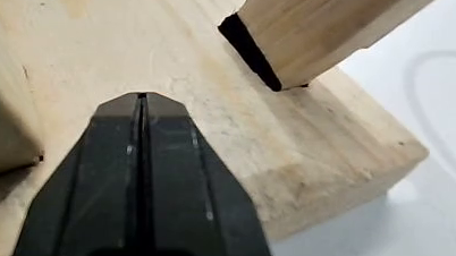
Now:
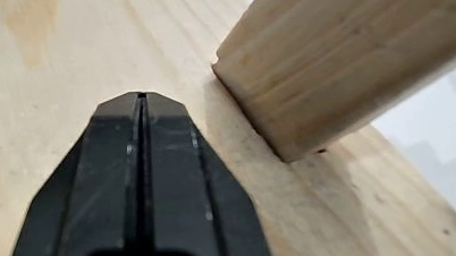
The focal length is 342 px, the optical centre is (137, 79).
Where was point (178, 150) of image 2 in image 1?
on the gripper
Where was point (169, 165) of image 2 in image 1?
on the gripper
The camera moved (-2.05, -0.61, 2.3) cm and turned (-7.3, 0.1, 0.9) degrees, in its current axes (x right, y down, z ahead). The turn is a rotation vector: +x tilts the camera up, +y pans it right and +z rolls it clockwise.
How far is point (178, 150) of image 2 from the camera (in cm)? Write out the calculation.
Same point in image 1: it moves with the camera, so can't triangulate
Estimated depth: about 6.8 cm
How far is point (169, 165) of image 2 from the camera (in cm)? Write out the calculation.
Same point in image 1: it moves with the camera, so can't triangulate
Estimated depth: about 6.5 cm
